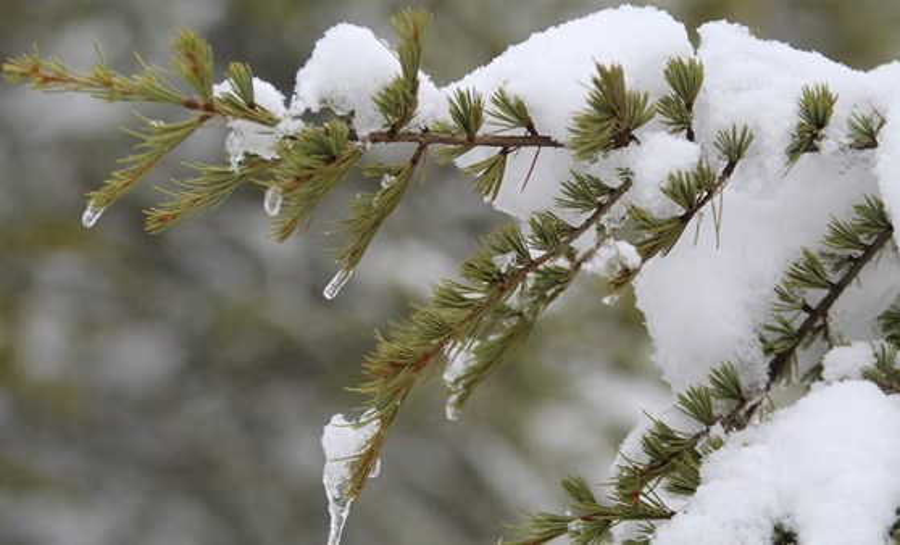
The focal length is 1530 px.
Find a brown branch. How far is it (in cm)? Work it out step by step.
Location: (445, 341)
Edges: (349, 492), (626, 179)
Apparent size = √((626 - 349)² + (492 - 179)²) = 418 px
True size ≈ 19.5 cm
Distance = focal length · true size / apparent size = 1530 · 19.5 / 418 = 71.4 cm
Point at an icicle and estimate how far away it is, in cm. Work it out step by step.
Location: (455, 379)
Edges: (449, 420), (462, 349)
Apparent size = √((462 - 449)² + (420 - 349)²) = 72 px
True size ≈ 3.8 cm
Distance = focal length · true size / apparent size = 1530 · 3.8 / 72 = 80.8 cm
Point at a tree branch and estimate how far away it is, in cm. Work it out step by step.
Location: (465, 139)
Edges: (368, 136), (565, 145)
Apparent size = √((565 - 368)² + (145 - 136)²) = 197 px
True size ≈ 9.2 cm
Distance = focal length · true size / apparent size = 1530 · 9.2 / 197 = 71.5 cm
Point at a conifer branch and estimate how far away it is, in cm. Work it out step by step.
Location: (450, 326)
Edges: (347, 487), (625, 181)
Apparent size = √((625 - 347)² + (487 - 181)²) = 413 px
True size ≈ 19.3 cm
Distance = focal length · true size / apparent size = 1530 · 19.3 / 413 = 71.5 cm
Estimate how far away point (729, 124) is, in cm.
72.4
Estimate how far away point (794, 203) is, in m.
0.769
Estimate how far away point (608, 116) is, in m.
0.680
